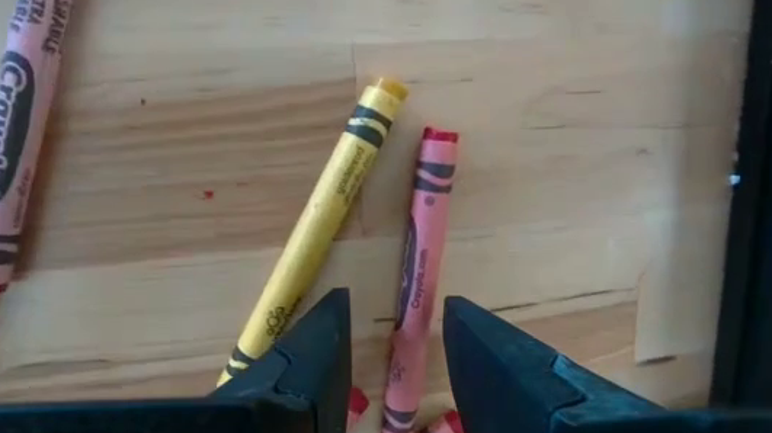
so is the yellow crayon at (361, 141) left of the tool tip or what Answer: yep
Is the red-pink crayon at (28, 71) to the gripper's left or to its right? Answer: left
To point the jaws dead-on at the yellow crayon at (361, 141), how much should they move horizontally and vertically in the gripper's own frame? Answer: left 1.1 centimetres, up 3.8 centimetres
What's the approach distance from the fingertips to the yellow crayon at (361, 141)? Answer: 0.8 centimetres
